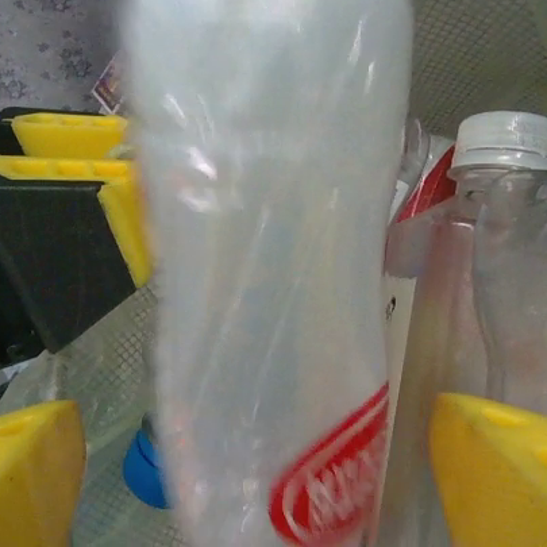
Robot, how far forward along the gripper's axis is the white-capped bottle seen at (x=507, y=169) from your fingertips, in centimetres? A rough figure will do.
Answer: 8 centimetres
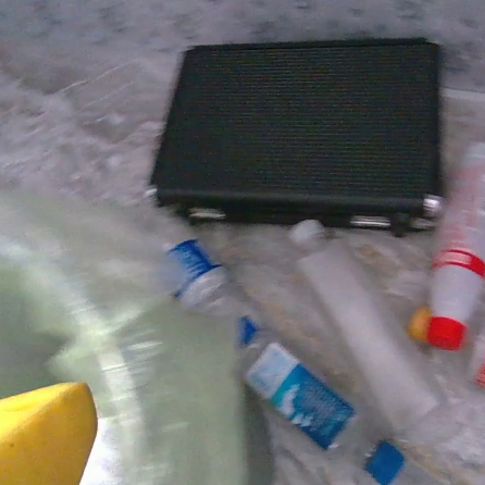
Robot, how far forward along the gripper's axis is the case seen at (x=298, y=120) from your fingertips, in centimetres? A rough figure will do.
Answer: 38 centimetres
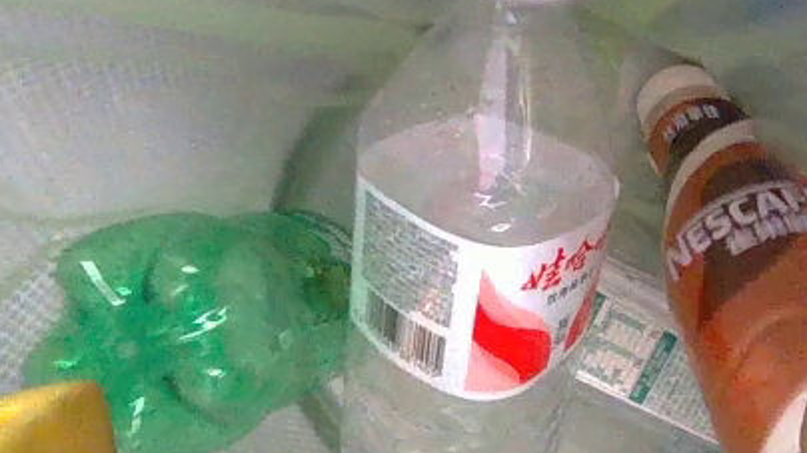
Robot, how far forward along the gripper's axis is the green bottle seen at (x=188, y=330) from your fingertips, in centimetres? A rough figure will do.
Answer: 7 centimetres
